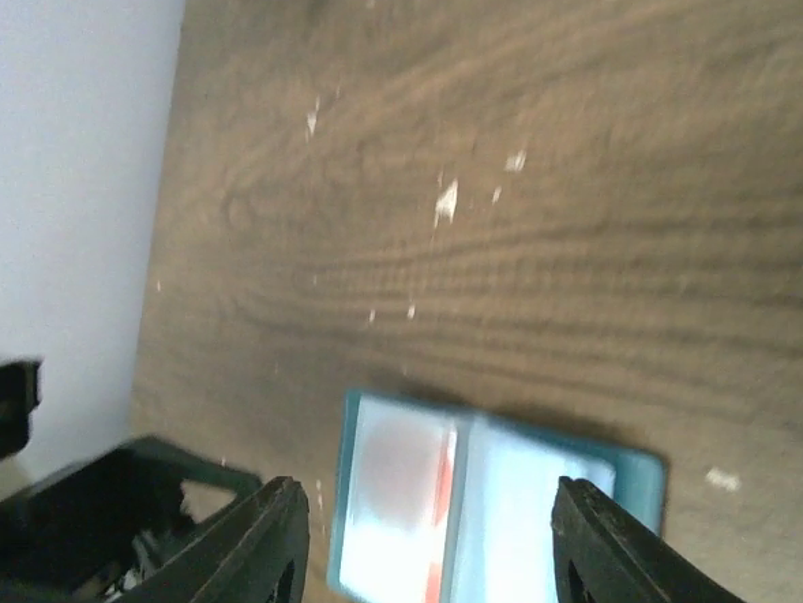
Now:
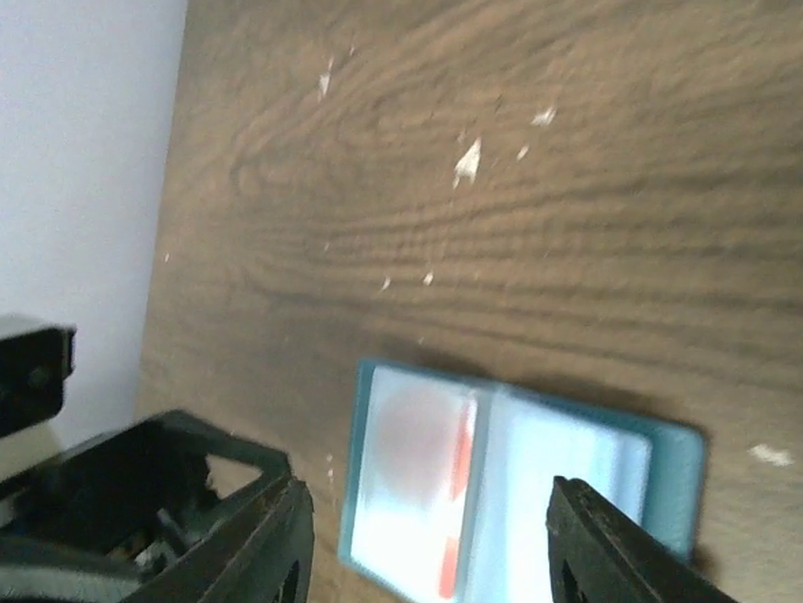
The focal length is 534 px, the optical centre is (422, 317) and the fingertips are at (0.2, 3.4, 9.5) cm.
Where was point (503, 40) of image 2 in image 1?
[478, 89]
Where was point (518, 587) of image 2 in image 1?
out of view
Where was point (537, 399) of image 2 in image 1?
[513, 427]
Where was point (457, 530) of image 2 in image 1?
[440, 555]
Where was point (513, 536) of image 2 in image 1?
[492, 560]
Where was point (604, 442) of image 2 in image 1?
[573, 468]
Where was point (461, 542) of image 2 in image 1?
[443, 567]
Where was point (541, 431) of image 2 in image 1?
[516, 459]
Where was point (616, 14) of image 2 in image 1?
[578, 71]
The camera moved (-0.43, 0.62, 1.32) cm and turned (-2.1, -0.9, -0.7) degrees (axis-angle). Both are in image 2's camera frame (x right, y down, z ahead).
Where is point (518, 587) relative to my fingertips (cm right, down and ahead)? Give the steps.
Match in image 1: out of view, so can't triangulate
Depth ≈ 18.3 cm
Right of the camera = (x - centre x) · depth / focal length = (518 - 422) · 18.3 / 534 = 3.3 cm
Down from the camera = (y - centre y) · depth / focal length = (587 - 317) · 18.3 / 534 = 9.3 cm
Offset = (right, down, depth) - fingertips = (3.3, 9.3, 18.3) - (0.2, 3.4, 9.5) = (3.1, 5.9, 8.8) cm
Between the fingers? no
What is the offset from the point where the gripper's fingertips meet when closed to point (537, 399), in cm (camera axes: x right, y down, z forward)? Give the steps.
Match in image 1: (513, 427)
Lens distortion: small
Without the rotation = (513, 427) rotated by (2.1, 0.9, 0.7) degrees = (520, 408)
Shift in x = 520 - 537 = -17 px
Pixels from centre = 520 - 422 = 98 px
Depth = (focal length · move right - pixels from centre · move ahead) / shift = (534 · (-0.43) - 98 · 1.32) / (-17) = (-229.62 - 129.36) / (-17) = -358.98 / (-17) = 21.1 cm
Right of the camera = (x - centre x) · depth / focal length = (537 - 422) · 21.1 / 534 = 4.5 cm
Down from the camera = (y - centre y) · depth / focal length = (399 - 317) · 21.1 / 534 = 3.2 cm
Offset = (right, down, depth) - fingertips = (4.5, 3.2, 21.1) - (0.2, 3.4, 9.5) = (4.3, -0.2, 11.6) cm
Between the fingers? no
